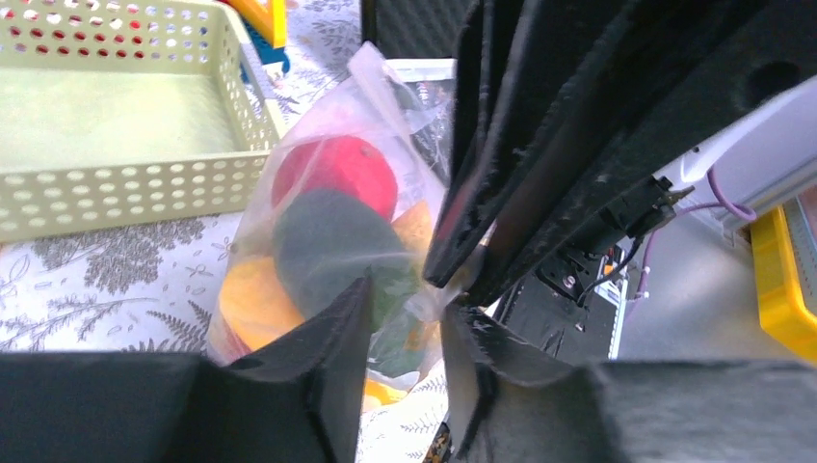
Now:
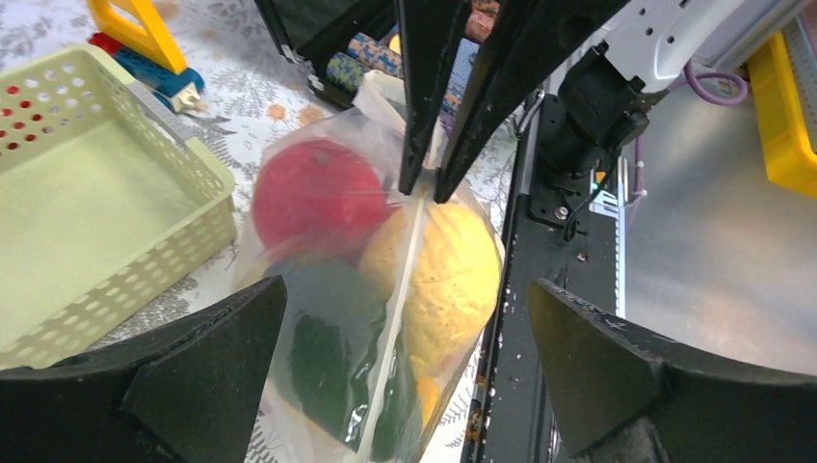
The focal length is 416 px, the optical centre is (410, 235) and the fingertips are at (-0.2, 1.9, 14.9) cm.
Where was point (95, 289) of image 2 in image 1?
[122, 171]
